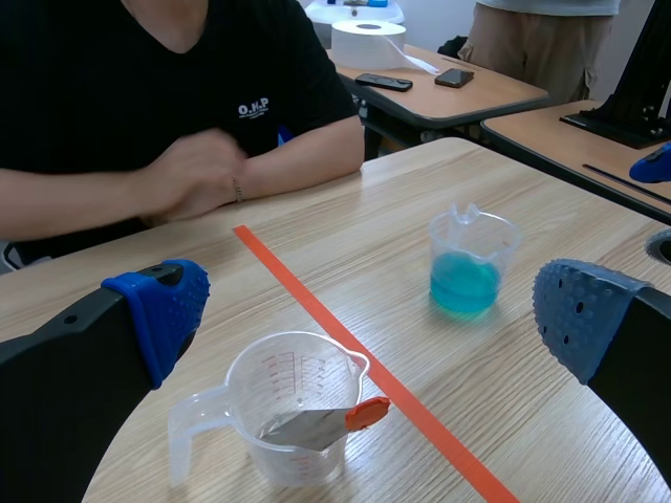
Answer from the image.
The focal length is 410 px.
If pixel rows were numbered from the bottom of the photo upward, which of the measuring cup at column 474, row 243 or the phone at column 375, row 81 would sit on a lower-numbered row? Answer: the measuring cup
Which half of the photo should I crop off to keep the measuring cup at column 474, row 243, left or right? Answer: left
Which side of the image, right or left, is farther from the measuring cup at column 474, row 243? Answer: left
If the phone at column 375, row 81 should be pushed toward the strip at column 490, row 487, do the fingers go on its right or left side in the camera image? Answer: left
After rotating the photo 90 degrees clockwise, is the phone at column 375, row 81 higher or lower than the strip at column 490, row 487? Answer: higher
